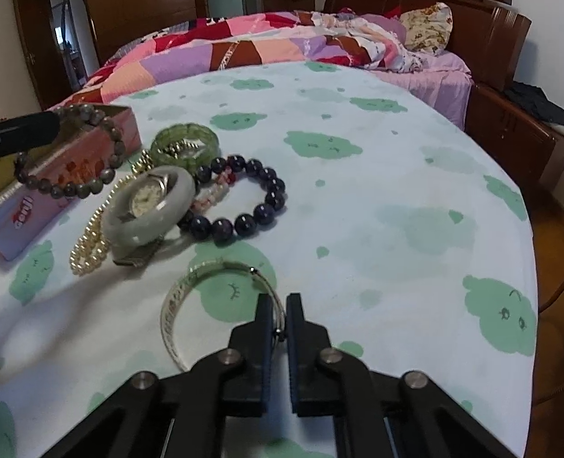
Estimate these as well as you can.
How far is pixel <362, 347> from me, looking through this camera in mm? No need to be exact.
Seen from the camera, pixel <362, 347> lies at a depth of 111 millimeters.
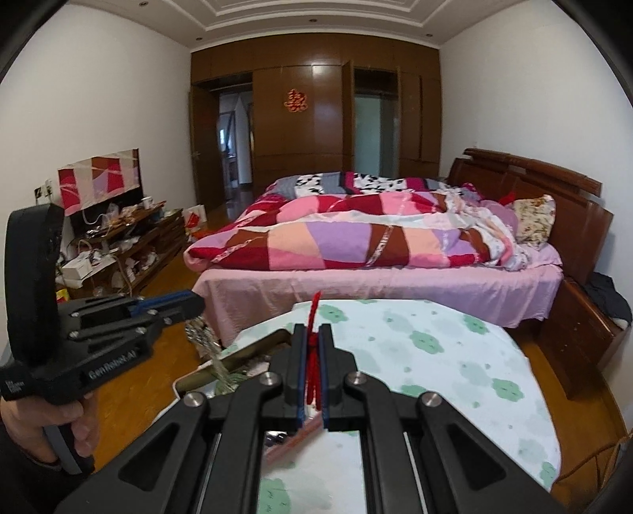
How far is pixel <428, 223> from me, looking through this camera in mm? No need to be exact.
Seen from the camera, pixel <428, 223> lies at a depth of 1052 millimeters.
